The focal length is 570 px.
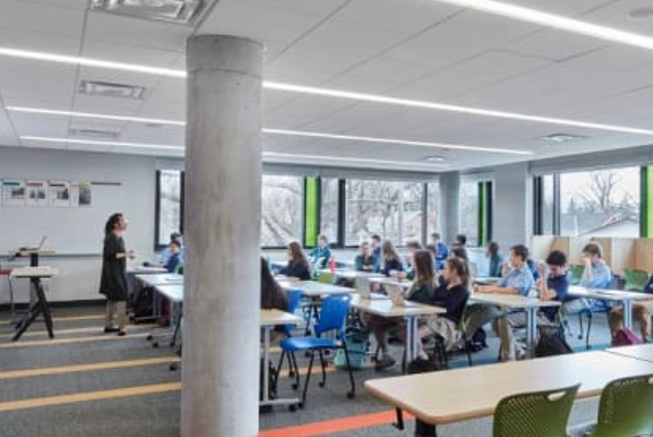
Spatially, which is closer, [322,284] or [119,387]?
[119,387]

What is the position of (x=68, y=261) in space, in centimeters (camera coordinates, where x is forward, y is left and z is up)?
(1059, 477, -79)

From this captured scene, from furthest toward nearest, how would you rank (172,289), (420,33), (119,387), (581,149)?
(581,149) → (172,289) → (119,387) → (420,33)

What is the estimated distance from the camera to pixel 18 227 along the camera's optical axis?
403 inches

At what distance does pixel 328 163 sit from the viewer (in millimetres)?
12372

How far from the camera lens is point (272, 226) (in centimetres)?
1283

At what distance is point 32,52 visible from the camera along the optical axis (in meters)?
4.48

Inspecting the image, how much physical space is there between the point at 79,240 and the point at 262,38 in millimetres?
7976

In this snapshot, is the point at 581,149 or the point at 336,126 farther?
the point at 581,149

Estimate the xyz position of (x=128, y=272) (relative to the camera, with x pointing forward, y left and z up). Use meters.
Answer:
(9.66, 3.34, -0.90)

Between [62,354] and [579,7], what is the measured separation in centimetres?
641

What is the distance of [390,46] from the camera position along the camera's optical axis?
13.7 ft

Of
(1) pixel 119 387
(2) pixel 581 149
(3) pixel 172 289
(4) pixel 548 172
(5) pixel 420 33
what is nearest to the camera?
(5) pixel 420 33

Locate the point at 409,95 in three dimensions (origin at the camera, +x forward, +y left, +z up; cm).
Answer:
(580, -85, 126)

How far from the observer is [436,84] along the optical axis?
209 inches

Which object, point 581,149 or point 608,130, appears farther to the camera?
point 581,149

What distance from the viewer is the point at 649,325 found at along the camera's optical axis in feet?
22.8

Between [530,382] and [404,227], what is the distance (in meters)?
11.5

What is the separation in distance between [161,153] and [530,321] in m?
7.55

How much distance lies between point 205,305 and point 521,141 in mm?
6602

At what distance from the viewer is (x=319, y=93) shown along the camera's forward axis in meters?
5.79

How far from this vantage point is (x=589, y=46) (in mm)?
4106

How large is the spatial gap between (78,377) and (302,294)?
2416 mm
